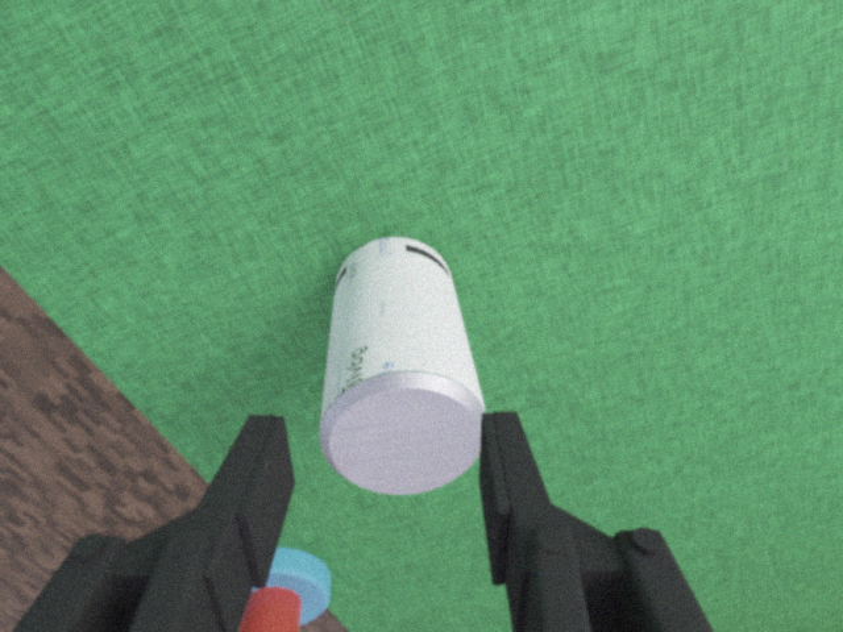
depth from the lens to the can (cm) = 19.1
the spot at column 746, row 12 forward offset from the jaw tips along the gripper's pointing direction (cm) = 18.3
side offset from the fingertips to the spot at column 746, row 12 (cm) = right 15.6
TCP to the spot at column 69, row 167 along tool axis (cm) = 16.5
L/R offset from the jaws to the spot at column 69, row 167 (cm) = left 16.1
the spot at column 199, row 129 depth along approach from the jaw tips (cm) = 16.8
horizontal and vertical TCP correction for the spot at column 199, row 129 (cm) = left 9.6 and up 4.7
